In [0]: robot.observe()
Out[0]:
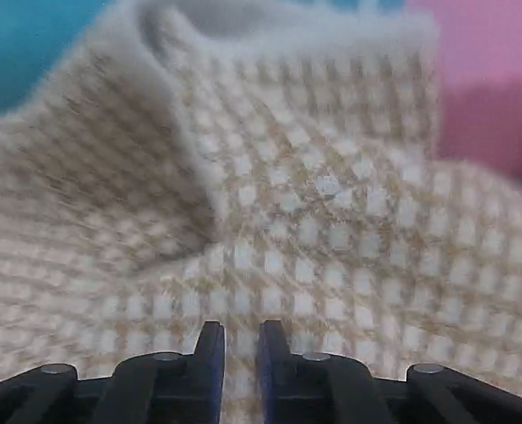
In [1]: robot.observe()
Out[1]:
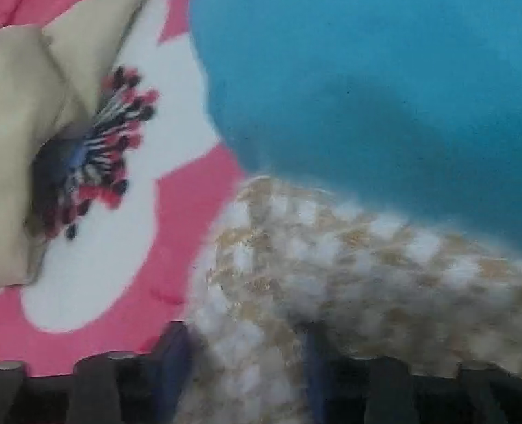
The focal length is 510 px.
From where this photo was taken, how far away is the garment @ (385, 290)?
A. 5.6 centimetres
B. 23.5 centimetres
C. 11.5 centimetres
C
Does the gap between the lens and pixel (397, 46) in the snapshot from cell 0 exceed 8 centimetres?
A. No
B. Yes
B
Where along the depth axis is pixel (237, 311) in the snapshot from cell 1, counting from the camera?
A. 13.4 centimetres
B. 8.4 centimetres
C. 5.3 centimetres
A
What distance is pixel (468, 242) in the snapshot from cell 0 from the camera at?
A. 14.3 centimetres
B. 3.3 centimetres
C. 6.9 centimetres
A
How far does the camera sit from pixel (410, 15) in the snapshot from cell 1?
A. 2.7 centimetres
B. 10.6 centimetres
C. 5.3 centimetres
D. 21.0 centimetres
B
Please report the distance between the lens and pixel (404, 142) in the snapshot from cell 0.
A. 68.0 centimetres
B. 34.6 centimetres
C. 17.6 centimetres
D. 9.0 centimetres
C
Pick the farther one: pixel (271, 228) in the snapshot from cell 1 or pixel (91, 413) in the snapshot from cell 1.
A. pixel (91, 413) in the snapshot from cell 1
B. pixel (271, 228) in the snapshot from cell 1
B
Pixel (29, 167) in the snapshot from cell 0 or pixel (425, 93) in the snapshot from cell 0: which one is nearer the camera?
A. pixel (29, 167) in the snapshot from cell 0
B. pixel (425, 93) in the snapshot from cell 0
B
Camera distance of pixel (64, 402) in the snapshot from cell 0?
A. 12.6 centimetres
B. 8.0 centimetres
B
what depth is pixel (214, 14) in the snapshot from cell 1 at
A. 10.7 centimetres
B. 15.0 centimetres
B
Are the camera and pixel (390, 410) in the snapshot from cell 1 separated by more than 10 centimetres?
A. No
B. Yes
A
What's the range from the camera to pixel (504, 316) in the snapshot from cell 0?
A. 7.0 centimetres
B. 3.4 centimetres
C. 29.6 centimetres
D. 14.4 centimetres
D
